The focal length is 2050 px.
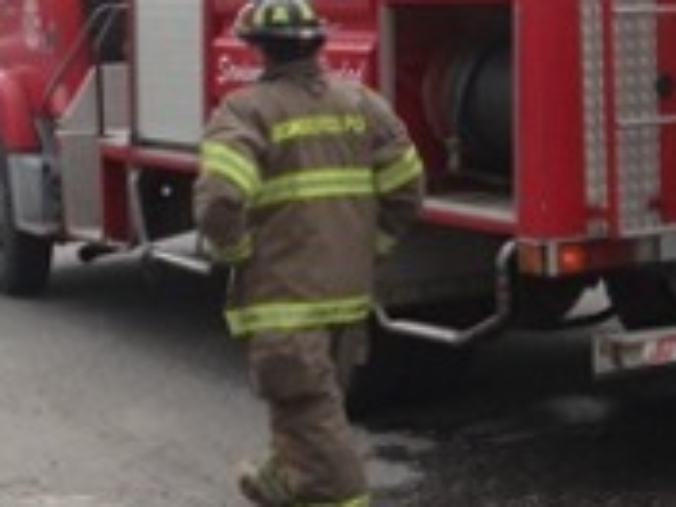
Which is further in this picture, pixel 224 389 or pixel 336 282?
pixel 224 389

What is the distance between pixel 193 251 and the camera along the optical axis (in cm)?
1036

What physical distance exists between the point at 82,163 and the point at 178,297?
1.42 meters

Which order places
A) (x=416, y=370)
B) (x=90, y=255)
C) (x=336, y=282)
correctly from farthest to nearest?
1. (x=90, y=255)
2. (x=416, y=370)
3. (x=336, y=282)

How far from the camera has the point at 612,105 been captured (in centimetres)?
700

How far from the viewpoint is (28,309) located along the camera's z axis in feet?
39.9

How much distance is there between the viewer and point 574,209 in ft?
23.0

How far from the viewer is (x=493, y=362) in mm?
9802

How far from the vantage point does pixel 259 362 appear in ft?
21.4

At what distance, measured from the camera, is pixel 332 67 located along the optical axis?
27.3ft

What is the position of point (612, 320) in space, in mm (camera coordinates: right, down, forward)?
(1244, 306, 9251)

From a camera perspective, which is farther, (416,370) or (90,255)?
(90,255)

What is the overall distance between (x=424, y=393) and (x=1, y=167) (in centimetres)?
425

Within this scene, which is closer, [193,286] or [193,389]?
[193,389]

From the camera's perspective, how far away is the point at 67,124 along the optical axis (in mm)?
10976

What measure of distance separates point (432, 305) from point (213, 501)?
1.53m

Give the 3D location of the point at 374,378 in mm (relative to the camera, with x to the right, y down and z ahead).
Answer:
(155, 525, 8663)

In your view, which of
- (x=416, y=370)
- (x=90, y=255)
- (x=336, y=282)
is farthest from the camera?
(x=90, y=255)

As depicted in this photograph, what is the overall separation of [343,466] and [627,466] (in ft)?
4.99

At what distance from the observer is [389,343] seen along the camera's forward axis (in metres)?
8.55

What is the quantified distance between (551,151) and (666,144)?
17.2 inches

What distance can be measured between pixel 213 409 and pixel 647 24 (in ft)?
9.82

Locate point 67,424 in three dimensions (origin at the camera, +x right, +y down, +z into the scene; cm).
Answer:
(-114, 73, 897)
